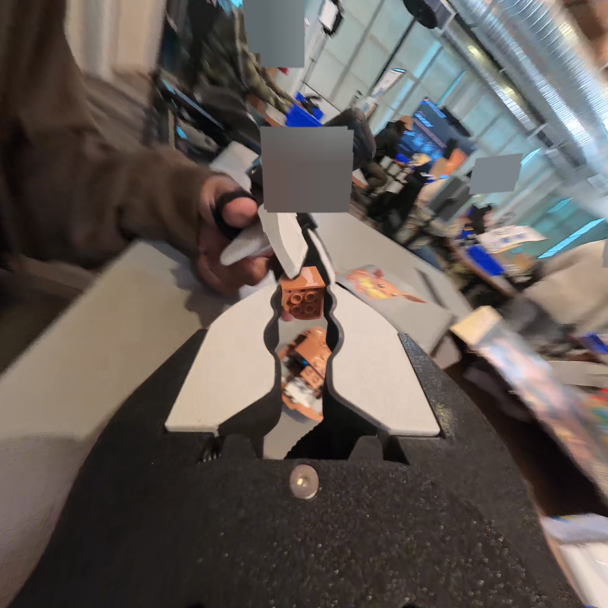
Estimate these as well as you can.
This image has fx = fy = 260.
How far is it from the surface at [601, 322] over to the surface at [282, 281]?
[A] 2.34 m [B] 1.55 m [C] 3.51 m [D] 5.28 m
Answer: [C]
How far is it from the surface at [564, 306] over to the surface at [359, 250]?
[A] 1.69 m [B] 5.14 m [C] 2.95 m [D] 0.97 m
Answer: [C]
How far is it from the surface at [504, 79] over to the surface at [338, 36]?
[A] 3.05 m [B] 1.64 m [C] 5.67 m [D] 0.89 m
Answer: [A]
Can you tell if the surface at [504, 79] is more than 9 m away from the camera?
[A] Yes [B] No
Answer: [B]
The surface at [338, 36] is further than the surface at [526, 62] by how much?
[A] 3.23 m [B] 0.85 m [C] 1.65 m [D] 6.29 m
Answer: [B]
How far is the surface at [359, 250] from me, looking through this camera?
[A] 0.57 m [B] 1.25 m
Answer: [A]
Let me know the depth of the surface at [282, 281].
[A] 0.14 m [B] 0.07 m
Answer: [A]
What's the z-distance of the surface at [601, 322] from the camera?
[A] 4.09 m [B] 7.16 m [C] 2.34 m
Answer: [C]
